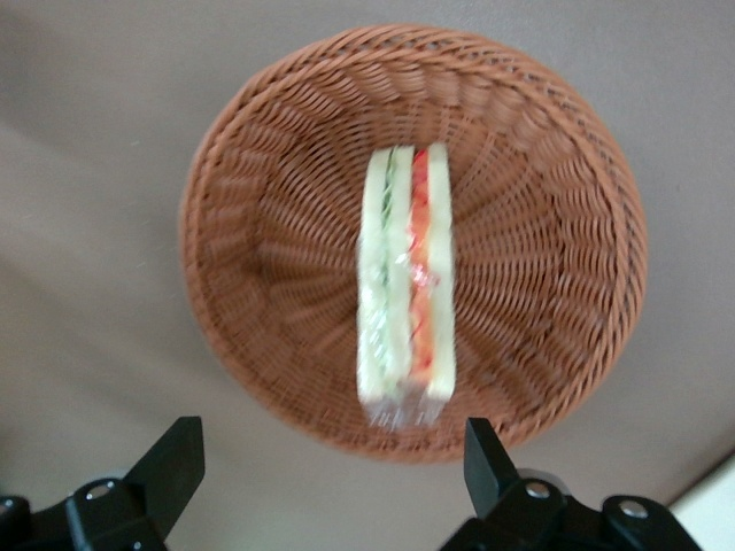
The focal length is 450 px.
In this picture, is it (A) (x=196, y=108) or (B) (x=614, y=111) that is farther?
(A) (x=196, y=108)

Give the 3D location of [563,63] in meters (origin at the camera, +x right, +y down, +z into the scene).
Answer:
(0.117, -0.132, 0.268)

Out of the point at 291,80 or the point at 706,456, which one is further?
the point at 706,456

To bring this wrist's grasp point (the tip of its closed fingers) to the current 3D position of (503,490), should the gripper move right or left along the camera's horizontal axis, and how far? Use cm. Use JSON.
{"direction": "right", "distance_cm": 4.5}

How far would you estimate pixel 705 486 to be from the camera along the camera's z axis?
1.193 ft

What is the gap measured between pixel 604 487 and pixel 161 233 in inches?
17.02

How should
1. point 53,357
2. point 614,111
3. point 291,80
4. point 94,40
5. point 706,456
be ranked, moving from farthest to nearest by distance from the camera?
point 53,357 → point 706,456 → point 94,40 → point 614,111 → point 291,80

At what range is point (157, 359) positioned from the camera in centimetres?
41.1

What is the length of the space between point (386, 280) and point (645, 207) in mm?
187

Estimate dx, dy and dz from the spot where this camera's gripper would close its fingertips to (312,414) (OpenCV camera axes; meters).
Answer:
(-0.033, 0.052, 0.185)

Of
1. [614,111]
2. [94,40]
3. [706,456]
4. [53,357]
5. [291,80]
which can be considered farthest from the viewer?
[53,357]

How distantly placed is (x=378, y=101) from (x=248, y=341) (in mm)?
196

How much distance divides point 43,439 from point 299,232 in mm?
397

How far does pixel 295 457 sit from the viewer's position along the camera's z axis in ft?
1.41

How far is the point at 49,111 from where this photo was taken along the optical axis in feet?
1.10

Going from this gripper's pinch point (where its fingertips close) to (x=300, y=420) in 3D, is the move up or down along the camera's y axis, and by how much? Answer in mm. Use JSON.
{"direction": "down", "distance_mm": 55}

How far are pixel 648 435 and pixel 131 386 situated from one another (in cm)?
46.2

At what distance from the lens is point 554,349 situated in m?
0.31

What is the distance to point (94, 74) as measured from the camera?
0.32 metres

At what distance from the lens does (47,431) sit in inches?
18.64

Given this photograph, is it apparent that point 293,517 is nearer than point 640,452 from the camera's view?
No

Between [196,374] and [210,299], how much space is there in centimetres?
12.8

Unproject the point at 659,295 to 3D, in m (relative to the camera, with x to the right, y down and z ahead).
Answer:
(0.204, 0.010, 0.313)

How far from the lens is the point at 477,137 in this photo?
28.2 cm

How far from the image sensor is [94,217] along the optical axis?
0.36 metres

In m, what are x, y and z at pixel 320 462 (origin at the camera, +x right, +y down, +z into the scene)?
(-0.048, 0.174, 0.427)

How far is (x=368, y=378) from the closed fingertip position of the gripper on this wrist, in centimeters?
6.3
